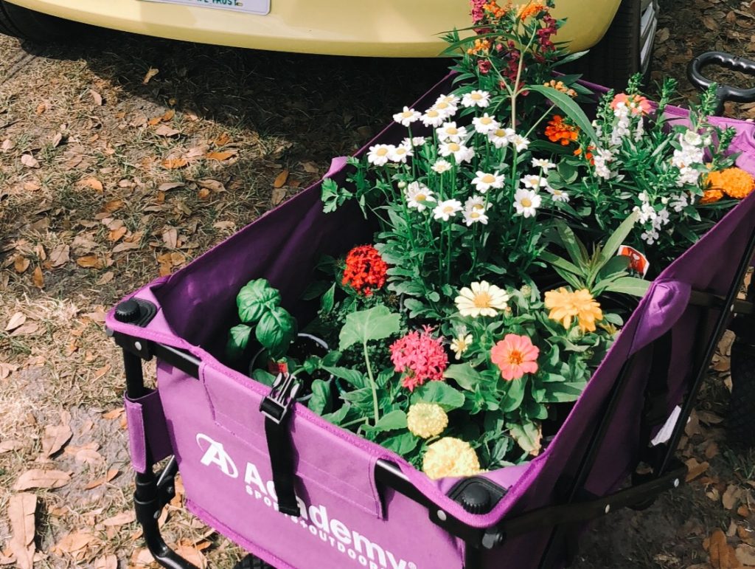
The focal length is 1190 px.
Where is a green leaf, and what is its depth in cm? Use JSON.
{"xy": [568, 108], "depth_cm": 148.6}
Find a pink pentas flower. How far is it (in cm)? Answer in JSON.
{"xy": [419, 358], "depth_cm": 141.0}
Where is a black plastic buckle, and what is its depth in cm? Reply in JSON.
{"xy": [280, 398], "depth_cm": 127.1}
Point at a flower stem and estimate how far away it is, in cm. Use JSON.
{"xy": [371, 383], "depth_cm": 144.4}
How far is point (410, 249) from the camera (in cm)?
155.7
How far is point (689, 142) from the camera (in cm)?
148.6
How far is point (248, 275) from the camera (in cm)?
149.6
